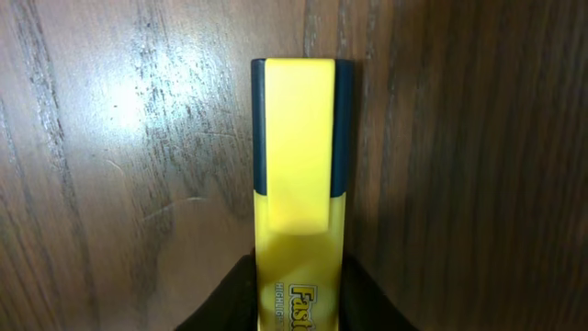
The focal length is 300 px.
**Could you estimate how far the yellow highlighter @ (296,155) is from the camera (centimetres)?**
7.2 cm.

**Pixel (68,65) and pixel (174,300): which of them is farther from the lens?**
Pixel (174,300).

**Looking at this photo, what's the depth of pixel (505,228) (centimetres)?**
8.8 cm.

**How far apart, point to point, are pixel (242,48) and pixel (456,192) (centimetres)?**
7.2 cm.

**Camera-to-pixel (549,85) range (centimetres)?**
7.6 cm.

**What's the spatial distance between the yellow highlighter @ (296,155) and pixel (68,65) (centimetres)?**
6.8 cm.

